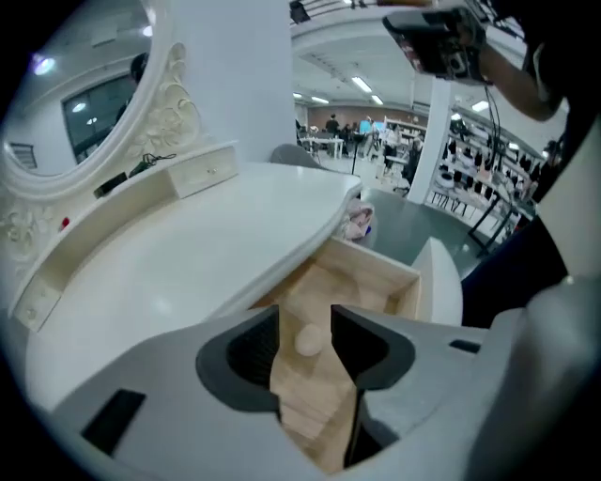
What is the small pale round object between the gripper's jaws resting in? an open wooden drawer
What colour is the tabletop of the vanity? white
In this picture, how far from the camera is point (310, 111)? 4319 mm.
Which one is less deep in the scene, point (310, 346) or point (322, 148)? Point (310, 346).
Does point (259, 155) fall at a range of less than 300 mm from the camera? Nope.
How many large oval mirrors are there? one
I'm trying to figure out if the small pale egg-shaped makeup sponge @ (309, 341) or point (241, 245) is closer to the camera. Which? Point (241, 245).
